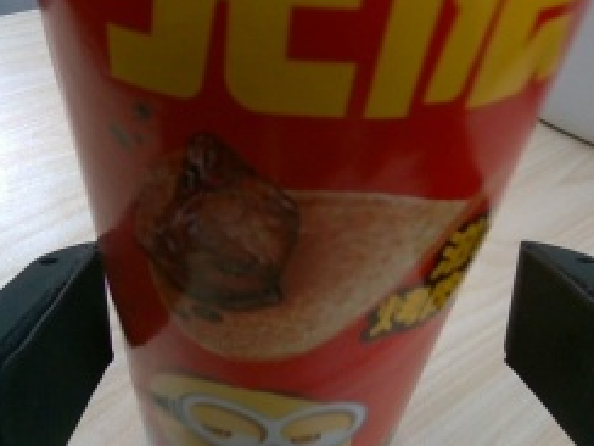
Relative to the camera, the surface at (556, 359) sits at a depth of 8.6 cm.
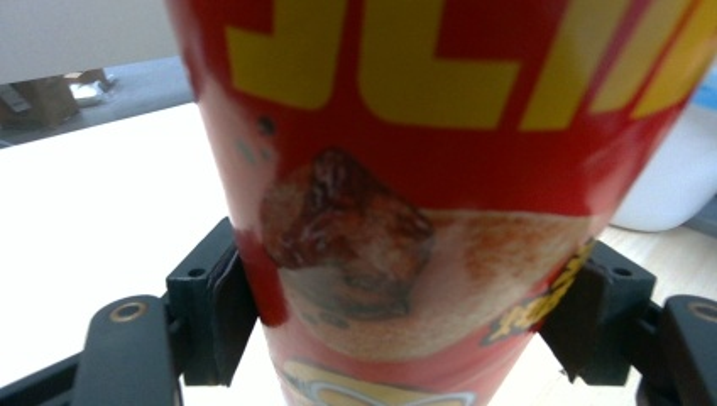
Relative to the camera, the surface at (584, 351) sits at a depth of 7.3 cm.
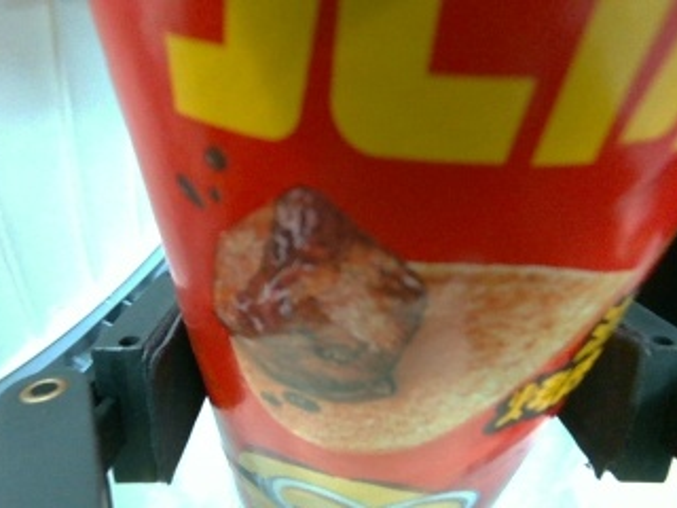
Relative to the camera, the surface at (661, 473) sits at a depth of 7.4 cm.
